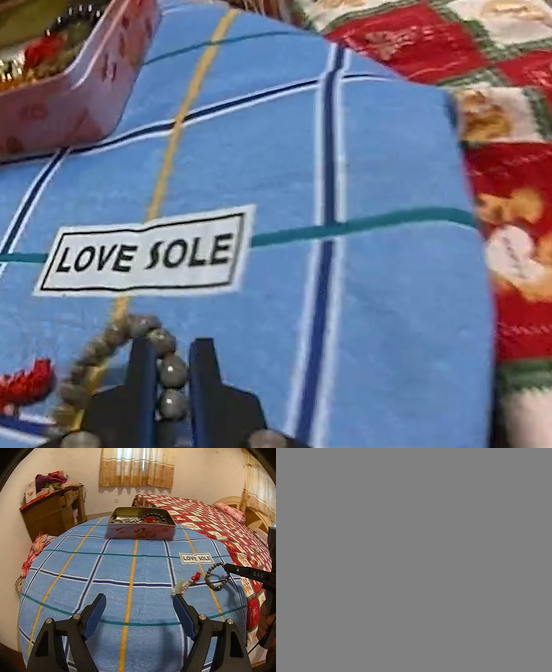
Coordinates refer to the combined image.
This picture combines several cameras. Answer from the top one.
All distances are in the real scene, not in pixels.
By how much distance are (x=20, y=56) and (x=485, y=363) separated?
39.6 centimetres

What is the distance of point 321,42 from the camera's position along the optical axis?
24.9 centimetres

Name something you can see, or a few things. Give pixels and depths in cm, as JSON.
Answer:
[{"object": "tassel", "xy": [20, 386], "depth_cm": 14.7}]

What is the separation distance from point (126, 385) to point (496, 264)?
0.459 feet

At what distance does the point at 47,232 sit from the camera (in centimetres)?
20.5

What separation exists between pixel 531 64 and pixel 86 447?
26.8 centimetres

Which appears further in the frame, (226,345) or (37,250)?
(37,250)

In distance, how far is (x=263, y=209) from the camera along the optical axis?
17.7 cm

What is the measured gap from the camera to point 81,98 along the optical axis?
8.85 inches

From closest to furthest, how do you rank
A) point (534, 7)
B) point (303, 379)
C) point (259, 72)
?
1. point (303, 379)
2. point (259, 72)
3. point (534, 7)

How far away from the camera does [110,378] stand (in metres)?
0.14

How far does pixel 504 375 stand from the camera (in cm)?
14.4

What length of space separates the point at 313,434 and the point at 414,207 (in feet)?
0.26

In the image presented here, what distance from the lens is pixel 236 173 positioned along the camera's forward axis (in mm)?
192

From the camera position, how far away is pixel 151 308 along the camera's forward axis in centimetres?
16.5

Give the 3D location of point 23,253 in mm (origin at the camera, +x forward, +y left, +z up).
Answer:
(200, 118, -14)

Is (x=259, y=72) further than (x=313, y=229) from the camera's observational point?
Yes

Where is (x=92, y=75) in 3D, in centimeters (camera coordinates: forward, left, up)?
(22.7, 9.4, 8.0)
